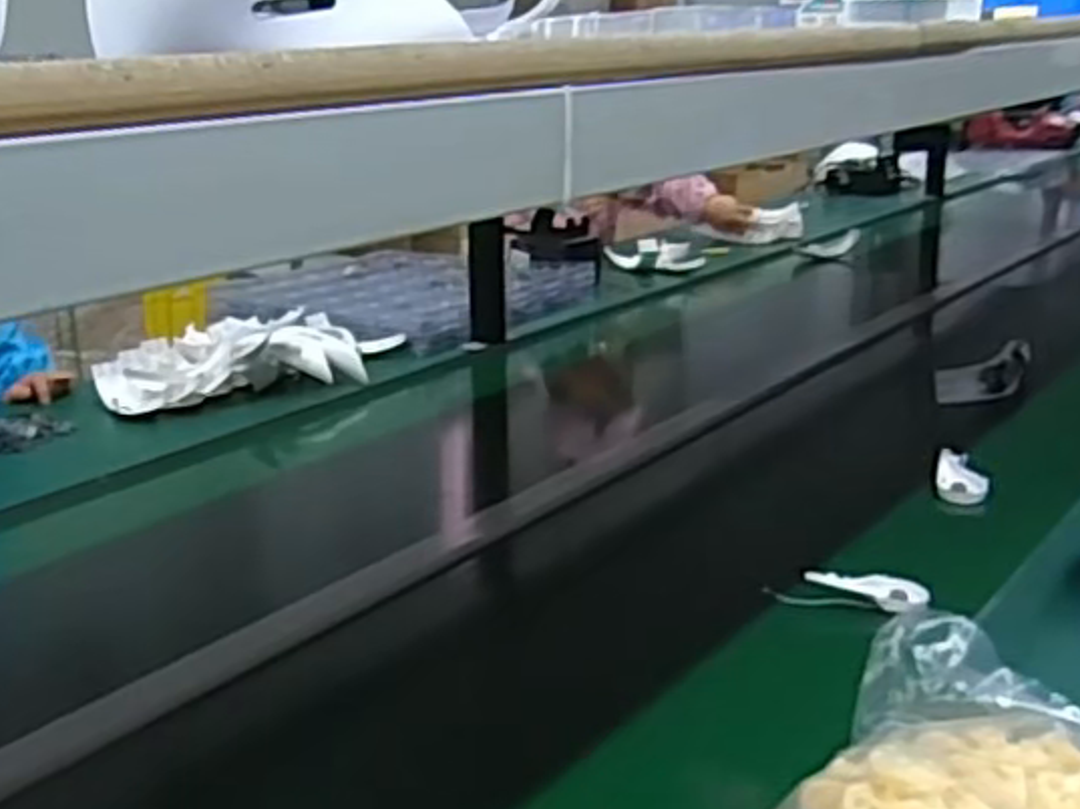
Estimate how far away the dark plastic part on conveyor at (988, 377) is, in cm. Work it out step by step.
Edges: (935, 399), (1032, 359)
Physical size ≈ 13.4 cm
Size in the image = sqrt((1032 - 935)^2 + (399 - 359)^2) = 105 px
Focal length ≈ 1170 px
Depth = focal length * physical size / size in the image = 1170 * 13.4 / 105 = 149.3 cm
